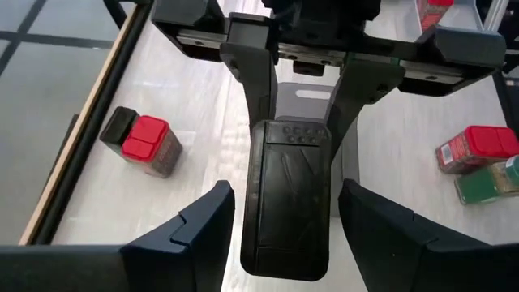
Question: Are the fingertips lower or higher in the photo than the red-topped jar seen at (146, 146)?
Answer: Lower

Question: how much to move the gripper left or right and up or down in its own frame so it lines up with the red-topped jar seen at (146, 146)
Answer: 16.7 centimeters to the left, 6.2 centimeters down

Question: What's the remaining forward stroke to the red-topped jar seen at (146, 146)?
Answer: Approximately 23.6 centimeters

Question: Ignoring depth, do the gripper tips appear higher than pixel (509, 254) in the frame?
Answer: Yes

